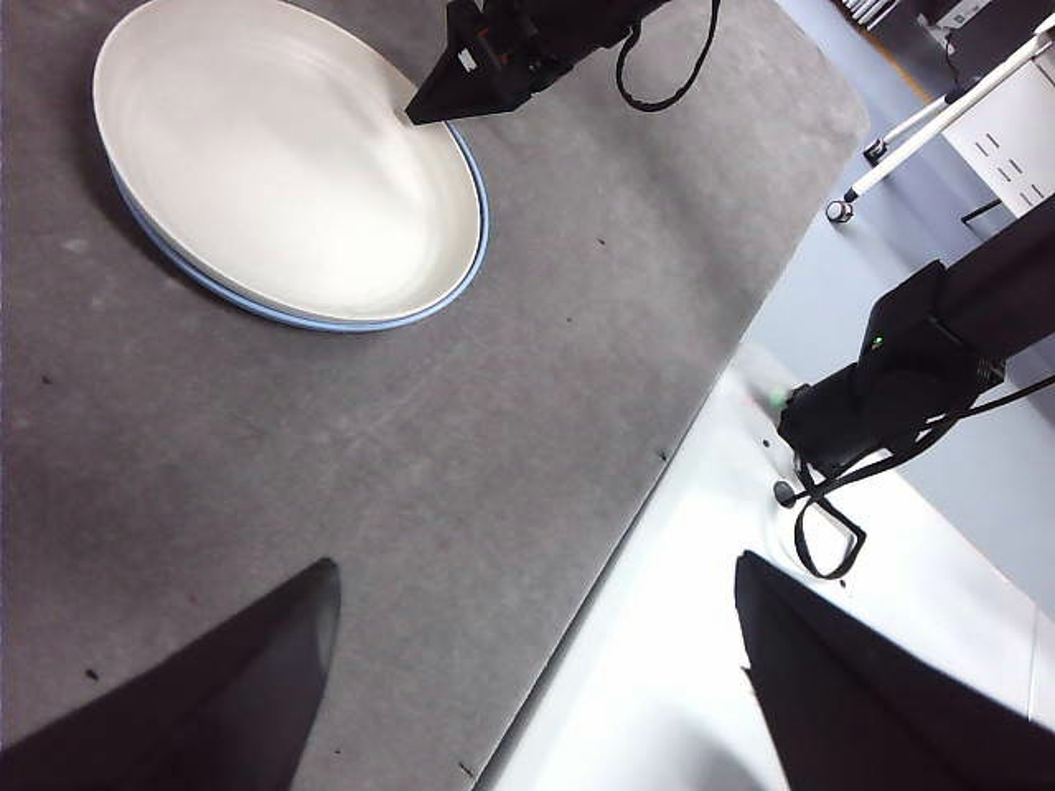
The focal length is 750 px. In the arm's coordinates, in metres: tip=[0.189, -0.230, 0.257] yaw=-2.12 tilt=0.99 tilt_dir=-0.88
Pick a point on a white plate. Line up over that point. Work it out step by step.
White plate: pixel (269, 157)
Going straight down, the gripper lands at: (284, 749)
Offset right in the image ~ -0.061 m
Offset up in the image ~ 0.291 m
Image right, in the arm's axes = (cos(yaw), sin(yaw)) = (cos(-2.12), sin(-2.12)) = (-0.522, -0.853)
Image up, in the arm's axes = (-sin(yaw), cos(yaw)) = (0.853, -0.522)
Move = offset right * image right + offset up * image up = -0.061 * (-0.522, -0.853) + 0.291 * (0.853, -0.522) = (0.280, -0.100) m
New position = tip + move = (0.189, -0.230) + (0.280, -0.100) = (0.469, -0.330) m
Distance to move = sqrt(0.280**2 + (-0.100)**2) = 0.297 m
Already lined up (within 0.02 m)? 0.297 >= 0.02, so no
